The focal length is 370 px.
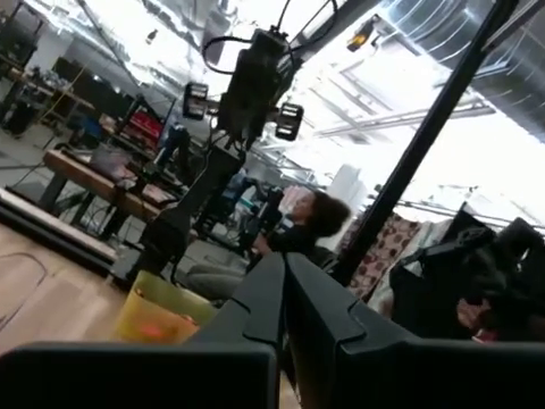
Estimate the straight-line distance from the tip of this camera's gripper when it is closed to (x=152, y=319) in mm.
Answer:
505

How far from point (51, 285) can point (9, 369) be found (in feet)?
2.05

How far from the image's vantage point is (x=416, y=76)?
3740 millimetres

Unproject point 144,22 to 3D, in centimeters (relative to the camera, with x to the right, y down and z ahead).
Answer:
(-172.0, -244.7, 484.6)

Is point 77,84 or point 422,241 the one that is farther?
point 77,84

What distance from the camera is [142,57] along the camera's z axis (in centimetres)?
490.6

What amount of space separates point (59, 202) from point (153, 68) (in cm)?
363.8

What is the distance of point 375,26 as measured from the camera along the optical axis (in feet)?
10.99

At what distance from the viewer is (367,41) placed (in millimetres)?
3508

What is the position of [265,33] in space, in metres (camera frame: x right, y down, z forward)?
(-0.013, -0.270, 0.582)

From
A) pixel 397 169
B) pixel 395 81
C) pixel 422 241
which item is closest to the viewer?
pixel 397 169

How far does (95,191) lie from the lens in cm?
166.8

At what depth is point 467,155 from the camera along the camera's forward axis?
3.83m

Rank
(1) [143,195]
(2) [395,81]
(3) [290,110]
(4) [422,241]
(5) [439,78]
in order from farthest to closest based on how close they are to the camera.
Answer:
1. (2) [395,81]
2. (5) [439,78]
3. (4) [422,241]
4. (1) [143,195]
5. (3) [290,110]

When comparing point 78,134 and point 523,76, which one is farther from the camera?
point 78,134

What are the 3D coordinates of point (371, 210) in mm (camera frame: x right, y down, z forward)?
(215, 14, 813)

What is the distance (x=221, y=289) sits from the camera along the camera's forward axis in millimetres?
2086

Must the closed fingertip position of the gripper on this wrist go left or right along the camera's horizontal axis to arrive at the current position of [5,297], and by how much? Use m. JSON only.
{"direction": "left", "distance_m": 0.357}

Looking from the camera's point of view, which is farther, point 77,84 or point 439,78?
point 77,84

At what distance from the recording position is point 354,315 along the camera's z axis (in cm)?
6.9

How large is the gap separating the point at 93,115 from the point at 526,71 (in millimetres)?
4766

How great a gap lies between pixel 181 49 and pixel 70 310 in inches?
200.19

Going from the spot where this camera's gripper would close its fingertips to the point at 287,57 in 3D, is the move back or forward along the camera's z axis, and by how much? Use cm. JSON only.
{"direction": "forward", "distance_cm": 50.2}

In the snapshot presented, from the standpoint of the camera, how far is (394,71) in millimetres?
3818

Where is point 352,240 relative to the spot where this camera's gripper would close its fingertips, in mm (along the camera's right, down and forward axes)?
(169, 58, 703)

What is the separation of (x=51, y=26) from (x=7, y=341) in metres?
5.58

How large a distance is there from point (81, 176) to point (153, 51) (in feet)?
12.77
